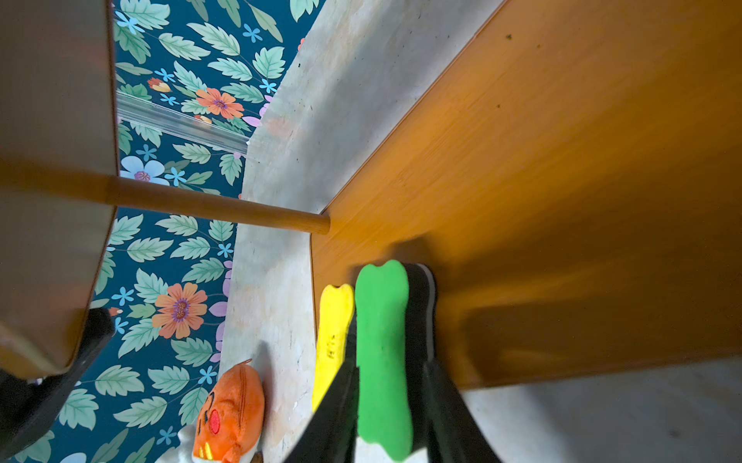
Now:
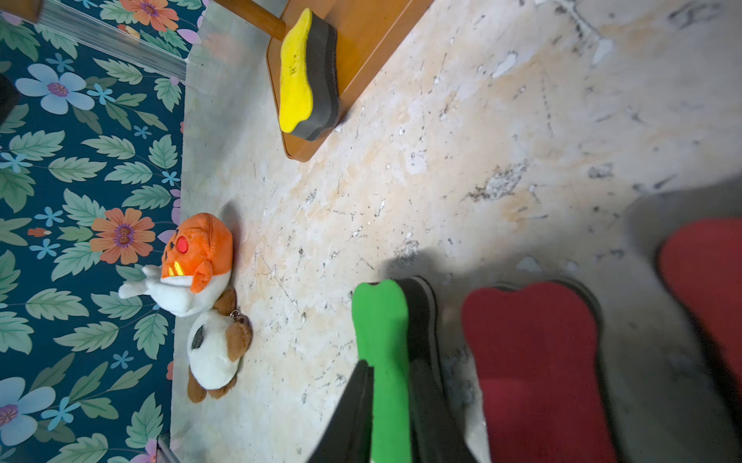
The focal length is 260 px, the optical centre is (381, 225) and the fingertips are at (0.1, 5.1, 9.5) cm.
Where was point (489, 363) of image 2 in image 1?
out of view
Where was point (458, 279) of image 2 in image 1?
out of view
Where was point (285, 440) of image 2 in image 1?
out of view
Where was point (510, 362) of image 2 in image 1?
out of view
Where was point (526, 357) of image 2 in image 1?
out of view
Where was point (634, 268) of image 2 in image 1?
out of view
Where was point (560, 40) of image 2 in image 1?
out of view
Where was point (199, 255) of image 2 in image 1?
[229, 439]
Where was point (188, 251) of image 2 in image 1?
[219, 432]
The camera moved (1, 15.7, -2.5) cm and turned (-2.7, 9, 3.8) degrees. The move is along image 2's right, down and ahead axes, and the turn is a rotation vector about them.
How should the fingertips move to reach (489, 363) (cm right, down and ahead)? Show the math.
Match in image 1: out of view, so can't triangulate
Depth by eye ≈ 8.4 cm
Right of the camera ≈ 3.5 cm
Down from the camera ≈ 4.2 cm
Offset = (right, down, depth) - fingertips = (3.5, 4.2, 8.4) - (0.1, 5.1, 9.5) = (3.4, -0.9, -1.1) cm
Between the fingers? maybe
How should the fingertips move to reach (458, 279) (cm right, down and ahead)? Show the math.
Match in image 1: out of view, so can't triangulate
Depth by eye ≈ 11.3 cm
Right of the camera ≈ 3.3 cm
Down from the camera ≈ 2.2 cm
Offset = (right, down, depth) - fingertips = (3.3, 2.2, 11.3) - (0.1, 5.1, 9.5) = (3.2, -2.9, 1.8) cm
Between the fingers? no
